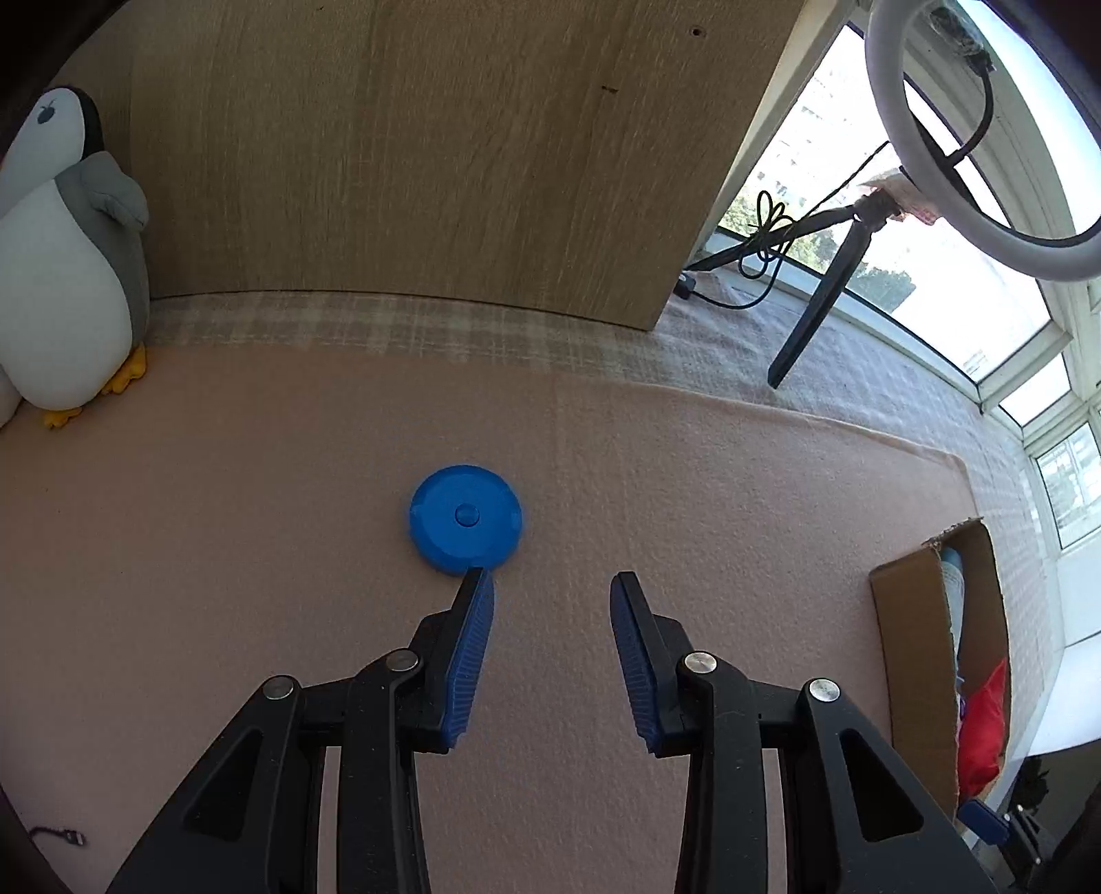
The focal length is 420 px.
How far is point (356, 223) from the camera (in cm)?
19.6
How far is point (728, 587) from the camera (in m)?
0.21
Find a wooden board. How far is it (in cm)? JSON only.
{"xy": [529, 153], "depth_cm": 17.9}
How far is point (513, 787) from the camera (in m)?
0.14
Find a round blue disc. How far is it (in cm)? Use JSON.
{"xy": [464, 510], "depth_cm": 18.0}
